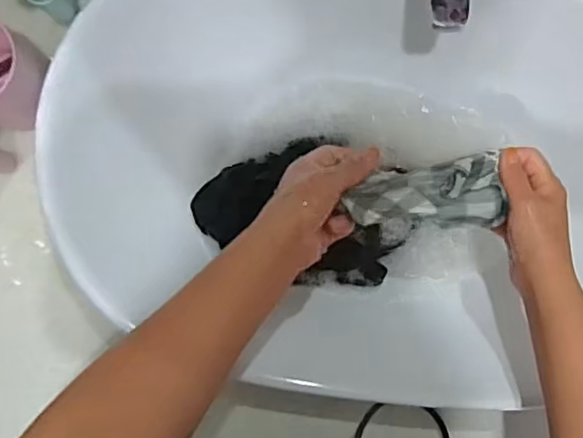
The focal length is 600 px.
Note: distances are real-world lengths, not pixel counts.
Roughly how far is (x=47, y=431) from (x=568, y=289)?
35.5 centimetres

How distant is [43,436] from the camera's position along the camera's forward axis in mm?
341

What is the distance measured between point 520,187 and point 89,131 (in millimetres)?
359

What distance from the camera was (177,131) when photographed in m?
0.58

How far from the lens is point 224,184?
22.57 inches

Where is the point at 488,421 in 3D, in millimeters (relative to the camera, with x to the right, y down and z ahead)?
(187, 189, 548)

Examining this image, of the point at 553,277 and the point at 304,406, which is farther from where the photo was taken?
the point at 304,406

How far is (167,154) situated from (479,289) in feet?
1.09

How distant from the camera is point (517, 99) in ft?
1.92

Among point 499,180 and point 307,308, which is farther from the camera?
point 307,308

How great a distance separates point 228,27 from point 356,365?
335mm

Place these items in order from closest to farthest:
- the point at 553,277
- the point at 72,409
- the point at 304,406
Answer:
1. the point at 72,409
2. the point at 553,277
3. the point at 304,406

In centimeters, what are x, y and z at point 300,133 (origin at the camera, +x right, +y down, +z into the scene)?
(1.3, -8.9, 62.4)

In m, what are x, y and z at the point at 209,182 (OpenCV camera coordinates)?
(-0.073, -0.036, 0.588)

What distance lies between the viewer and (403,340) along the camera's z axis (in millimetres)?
563

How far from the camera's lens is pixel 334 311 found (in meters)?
0.58

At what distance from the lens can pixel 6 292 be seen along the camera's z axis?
57.2 centimetres

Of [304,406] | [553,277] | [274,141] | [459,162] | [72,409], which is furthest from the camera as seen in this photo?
[274,141]

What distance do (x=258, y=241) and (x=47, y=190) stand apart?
0.19 meters

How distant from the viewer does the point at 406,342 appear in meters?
0.56

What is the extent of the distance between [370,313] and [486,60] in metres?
0.28

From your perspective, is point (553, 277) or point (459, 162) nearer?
point (553, 277)

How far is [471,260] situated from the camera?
23.98 inches
